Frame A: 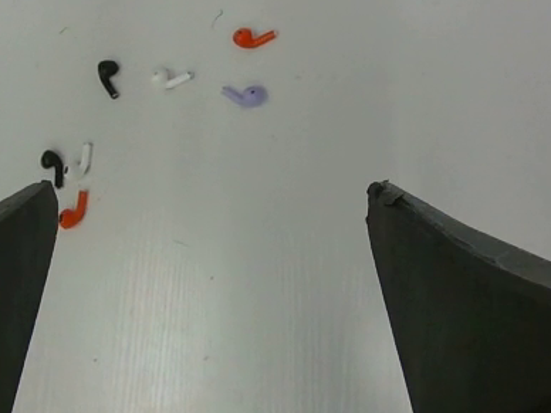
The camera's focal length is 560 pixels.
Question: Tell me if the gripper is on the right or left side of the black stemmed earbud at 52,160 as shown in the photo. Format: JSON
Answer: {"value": "right"}

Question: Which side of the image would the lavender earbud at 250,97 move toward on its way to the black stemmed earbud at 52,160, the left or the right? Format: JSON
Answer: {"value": "left"}

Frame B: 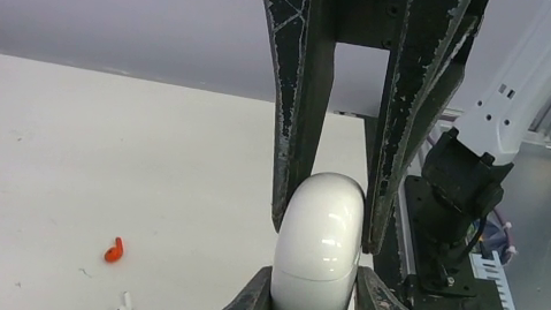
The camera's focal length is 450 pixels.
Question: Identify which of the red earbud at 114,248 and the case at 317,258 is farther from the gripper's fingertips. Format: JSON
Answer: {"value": "red earbud"}

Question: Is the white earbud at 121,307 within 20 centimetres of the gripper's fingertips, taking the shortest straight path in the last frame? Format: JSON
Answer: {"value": false}

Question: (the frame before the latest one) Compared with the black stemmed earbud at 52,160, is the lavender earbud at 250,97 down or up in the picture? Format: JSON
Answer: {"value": "up"}

